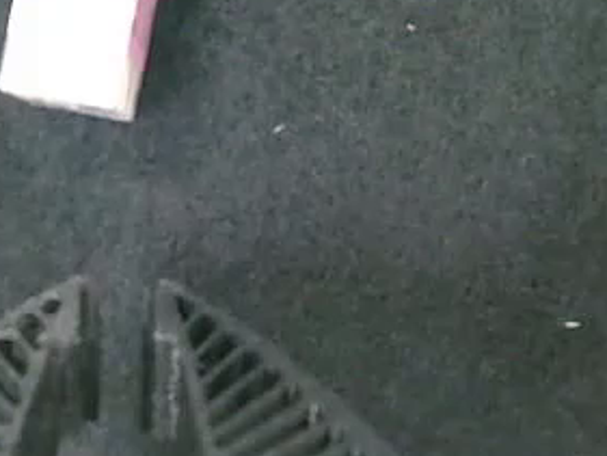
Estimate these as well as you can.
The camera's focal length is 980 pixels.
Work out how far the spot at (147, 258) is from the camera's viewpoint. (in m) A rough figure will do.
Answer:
approximately 0.14 metres
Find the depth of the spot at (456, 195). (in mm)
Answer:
approximately 148 millimetres
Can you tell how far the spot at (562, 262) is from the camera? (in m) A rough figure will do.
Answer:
approximately 0.15 metres
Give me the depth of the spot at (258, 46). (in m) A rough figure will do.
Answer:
approximately 0.15 metres
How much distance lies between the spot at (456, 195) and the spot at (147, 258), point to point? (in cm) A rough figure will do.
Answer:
approximately 5 centimetres
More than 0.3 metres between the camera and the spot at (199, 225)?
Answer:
nope
